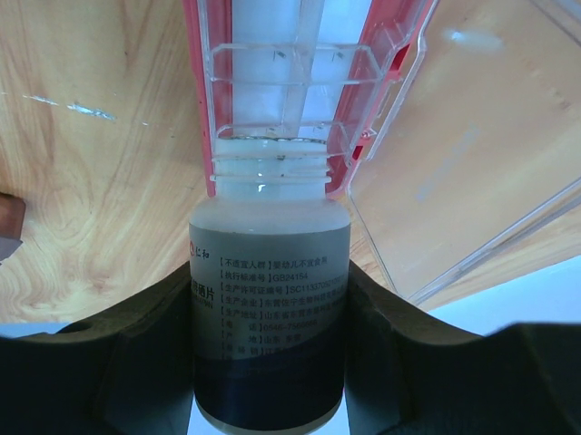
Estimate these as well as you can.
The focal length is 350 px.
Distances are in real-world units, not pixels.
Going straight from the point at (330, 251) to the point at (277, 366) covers 0.03 meters.
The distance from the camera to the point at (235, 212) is 0.09 meters.
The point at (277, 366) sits 0.09 meters from the camera.
